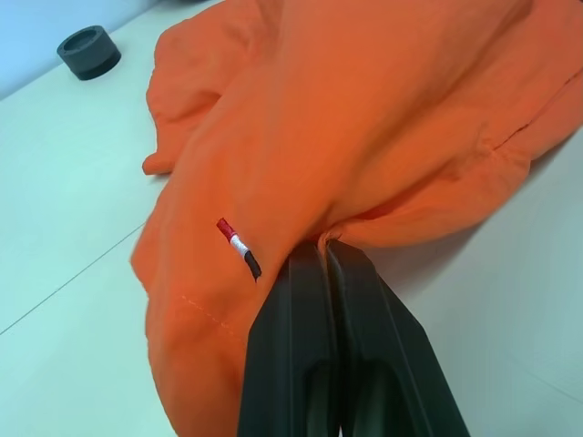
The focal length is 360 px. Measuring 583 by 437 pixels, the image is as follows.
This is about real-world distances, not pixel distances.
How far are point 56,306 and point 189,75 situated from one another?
7.94 inches

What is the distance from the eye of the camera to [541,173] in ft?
0.623

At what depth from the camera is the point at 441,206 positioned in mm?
119

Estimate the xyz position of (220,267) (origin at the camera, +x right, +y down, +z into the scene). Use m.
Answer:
(-0.022, 0.015, 0.111)

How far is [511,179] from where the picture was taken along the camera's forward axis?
145 millimetres

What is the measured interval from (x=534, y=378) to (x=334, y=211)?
126mm

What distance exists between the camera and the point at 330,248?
81 mm

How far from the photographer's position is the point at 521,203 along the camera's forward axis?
0.184 meters

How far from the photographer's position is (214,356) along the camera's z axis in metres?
0.101

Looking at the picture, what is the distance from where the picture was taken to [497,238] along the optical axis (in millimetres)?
178

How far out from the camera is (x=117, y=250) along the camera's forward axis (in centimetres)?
25.4

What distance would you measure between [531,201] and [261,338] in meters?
0.179

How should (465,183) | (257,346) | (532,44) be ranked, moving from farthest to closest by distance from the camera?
(532,44) → (465,183) → (257,346)

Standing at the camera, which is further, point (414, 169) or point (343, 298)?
point (414, 169)

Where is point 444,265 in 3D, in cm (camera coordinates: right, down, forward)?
(7.6, 2.3, 17.9)

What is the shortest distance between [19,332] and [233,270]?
0.217 meters

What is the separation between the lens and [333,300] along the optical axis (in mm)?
71

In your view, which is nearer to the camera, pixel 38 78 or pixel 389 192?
pixel 389 192

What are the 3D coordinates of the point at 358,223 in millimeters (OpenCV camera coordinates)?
(19, 1, 100)

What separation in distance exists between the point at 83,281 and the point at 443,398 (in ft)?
0.833

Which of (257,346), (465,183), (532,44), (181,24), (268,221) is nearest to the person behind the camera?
(257,346)

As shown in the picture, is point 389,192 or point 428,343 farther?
point 389,192

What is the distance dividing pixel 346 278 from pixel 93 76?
1.525 ft
